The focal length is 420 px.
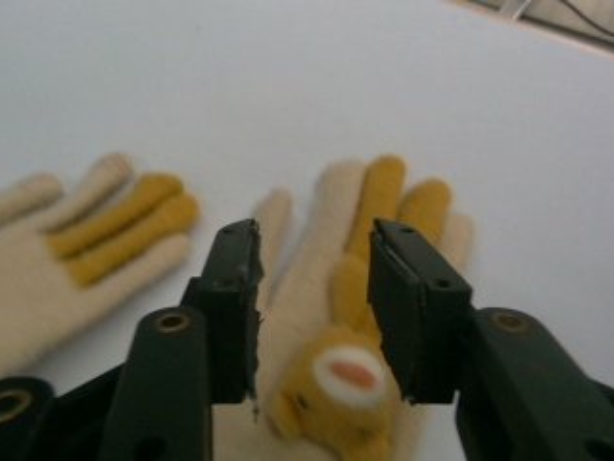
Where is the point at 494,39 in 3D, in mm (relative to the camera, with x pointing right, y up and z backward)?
(128, 131, -293)

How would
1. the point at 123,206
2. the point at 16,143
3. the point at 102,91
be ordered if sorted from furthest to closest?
1. the point at 102,91
2. the point at 16,143
3. the point at 123,206

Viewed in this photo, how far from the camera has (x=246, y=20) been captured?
29.8 centimetres

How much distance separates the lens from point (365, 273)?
19.4 cm

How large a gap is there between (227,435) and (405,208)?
134mm

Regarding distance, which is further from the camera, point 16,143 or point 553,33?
point 553,33

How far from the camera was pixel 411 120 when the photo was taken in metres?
0.25

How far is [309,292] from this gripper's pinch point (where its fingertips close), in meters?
0.08

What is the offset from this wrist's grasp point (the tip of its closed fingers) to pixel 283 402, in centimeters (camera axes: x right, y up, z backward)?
(-1.1, -6.1, -5.0)

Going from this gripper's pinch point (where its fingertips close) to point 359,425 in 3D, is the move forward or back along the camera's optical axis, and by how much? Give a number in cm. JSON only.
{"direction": "forward", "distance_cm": 4.0}

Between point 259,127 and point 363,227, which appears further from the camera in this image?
point 259,127

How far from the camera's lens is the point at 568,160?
0.800 ft

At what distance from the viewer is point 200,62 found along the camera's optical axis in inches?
10.80

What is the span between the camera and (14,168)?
8.64 inches

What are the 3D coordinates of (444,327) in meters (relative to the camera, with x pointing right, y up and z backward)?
(0.024, -0.017, -0.075)

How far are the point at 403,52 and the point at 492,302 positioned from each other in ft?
0.58

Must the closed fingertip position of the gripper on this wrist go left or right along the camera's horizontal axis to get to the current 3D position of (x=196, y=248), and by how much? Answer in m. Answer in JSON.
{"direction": "left", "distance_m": 0.055}

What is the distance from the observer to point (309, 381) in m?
0.16

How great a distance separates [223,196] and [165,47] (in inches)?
5.36

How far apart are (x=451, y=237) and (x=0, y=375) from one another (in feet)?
0.69

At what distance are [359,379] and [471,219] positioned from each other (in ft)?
0.34

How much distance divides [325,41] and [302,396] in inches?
9.25

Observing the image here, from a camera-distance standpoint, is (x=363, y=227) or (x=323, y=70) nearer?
(x=363, y=227)

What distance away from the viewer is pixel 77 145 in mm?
231

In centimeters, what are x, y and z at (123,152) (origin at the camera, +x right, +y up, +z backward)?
(-10.4, 4.4, -22.9)

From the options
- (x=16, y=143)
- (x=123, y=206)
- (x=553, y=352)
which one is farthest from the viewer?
(x=16, y=143)

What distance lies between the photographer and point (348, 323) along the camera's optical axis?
0.594 feet
